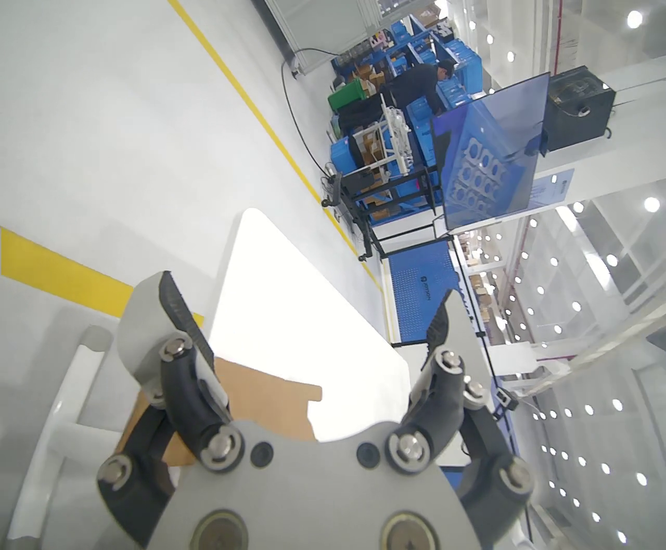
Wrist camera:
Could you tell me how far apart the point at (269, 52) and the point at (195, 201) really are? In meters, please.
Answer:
1.98 m.
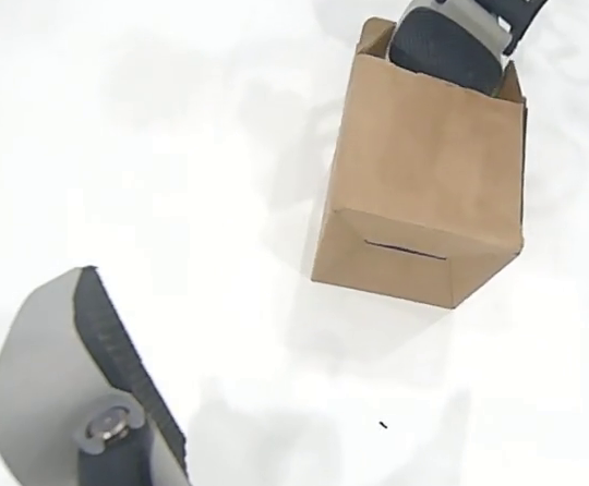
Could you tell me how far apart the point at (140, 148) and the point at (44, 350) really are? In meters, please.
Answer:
0.22 m.
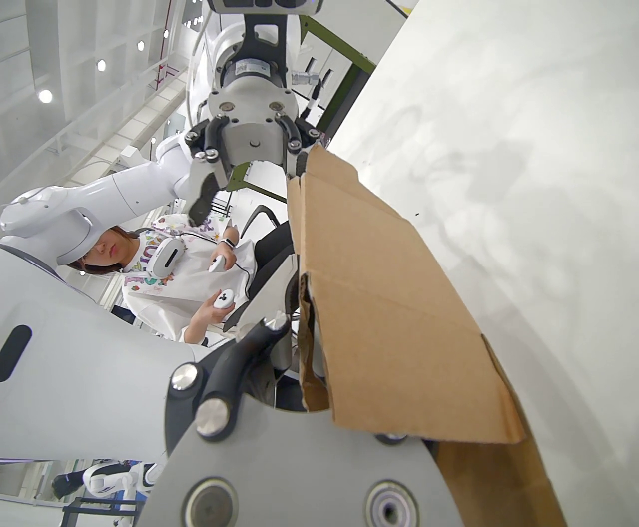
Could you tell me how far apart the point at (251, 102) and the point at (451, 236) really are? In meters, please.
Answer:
0.21 m.
